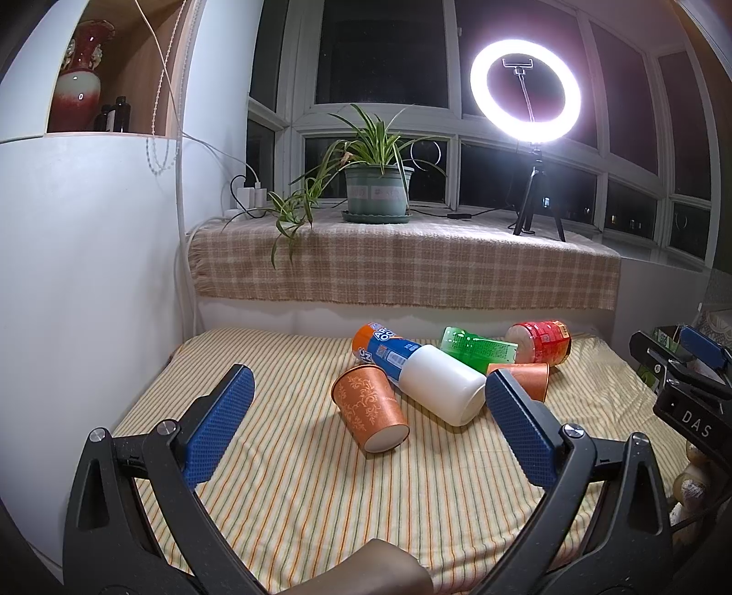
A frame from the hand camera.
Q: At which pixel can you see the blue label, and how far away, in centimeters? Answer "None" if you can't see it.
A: column 394, row 355, 35.9 cm
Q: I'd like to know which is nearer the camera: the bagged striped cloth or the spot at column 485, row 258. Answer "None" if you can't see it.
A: None
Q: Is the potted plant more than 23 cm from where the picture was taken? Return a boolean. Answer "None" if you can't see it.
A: true
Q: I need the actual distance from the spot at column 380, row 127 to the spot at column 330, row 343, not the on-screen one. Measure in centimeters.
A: 43.9 cm
